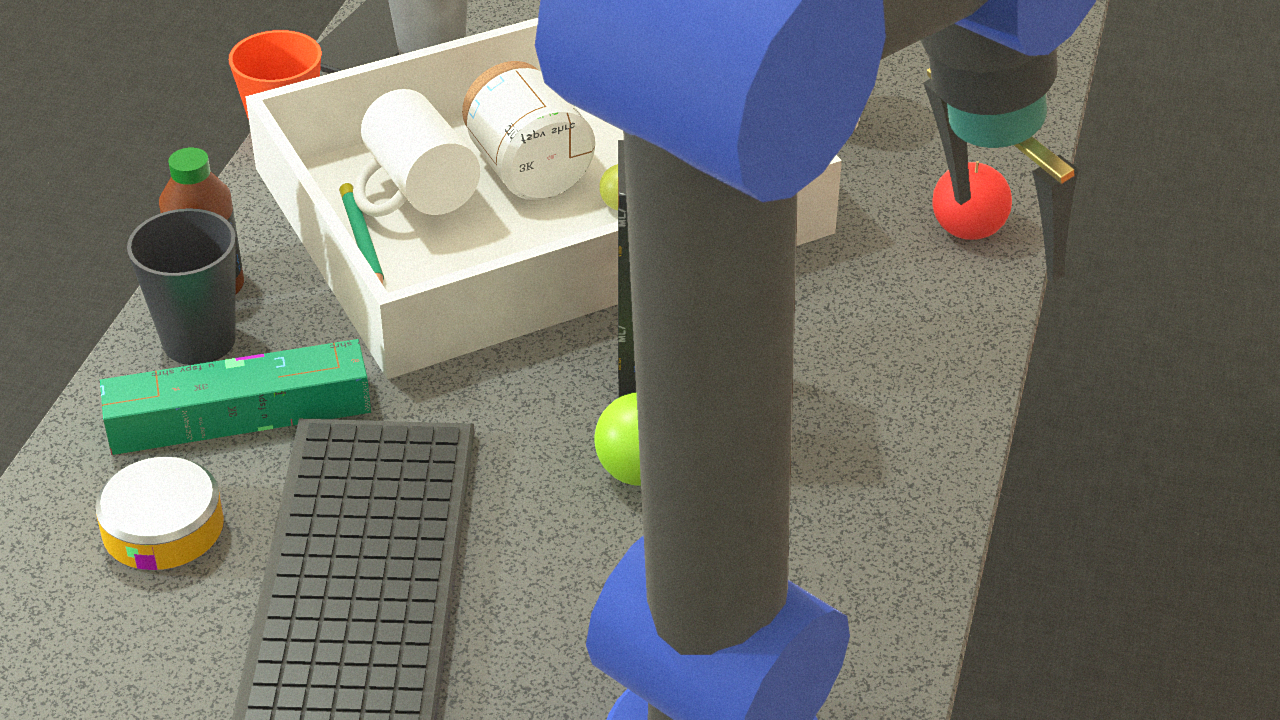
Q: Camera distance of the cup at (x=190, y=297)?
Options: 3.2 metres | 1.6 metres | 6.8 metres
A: 1.6 metres
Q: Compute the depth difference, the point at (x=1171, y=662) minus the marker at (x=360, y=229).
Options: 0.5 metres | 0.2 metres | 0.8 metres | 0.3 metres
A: 0.5 metres
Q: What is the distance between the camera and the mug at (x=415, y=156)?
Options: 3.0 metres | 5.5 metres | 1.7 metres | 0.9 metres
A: 1.7 metres
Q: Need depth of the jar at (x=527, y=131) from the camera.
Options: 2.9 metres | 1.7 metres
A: 1.7 metres
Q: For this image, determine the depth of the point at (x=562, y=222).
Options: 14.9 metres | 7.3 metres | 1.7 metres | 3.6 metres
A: 1.7 metres
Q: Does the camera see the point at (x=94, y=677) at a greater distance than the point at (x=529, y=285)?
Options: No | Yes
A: No
